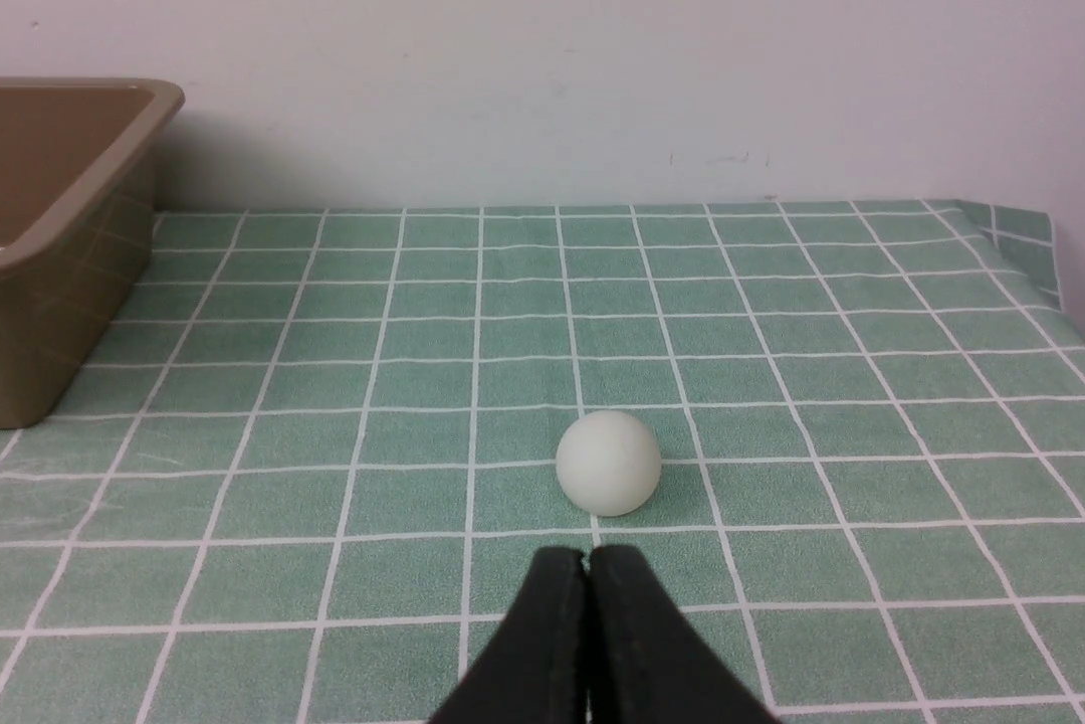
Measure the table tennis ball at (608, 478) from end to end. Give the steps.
True size ≈ 4.1 cm
Edge pixels: (608, 410), (608, 516)
Size in the image = 516 - 410 = 106 px
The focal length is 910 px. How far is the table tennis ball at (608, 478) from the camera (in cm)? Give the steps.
Distance = focal length * true size / size in the image = 910 * 4.1 / 106 = 35.2 cm
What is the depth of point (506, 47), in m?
0.539
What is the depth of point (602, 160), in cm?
58.3
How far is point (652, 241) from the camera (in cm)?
55.8
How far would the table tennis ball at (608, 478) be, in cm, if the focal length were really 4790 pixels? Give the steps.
Distance = focal length * true size / size in the image = 4790 * 4.1 / 106 = 185.3 cm
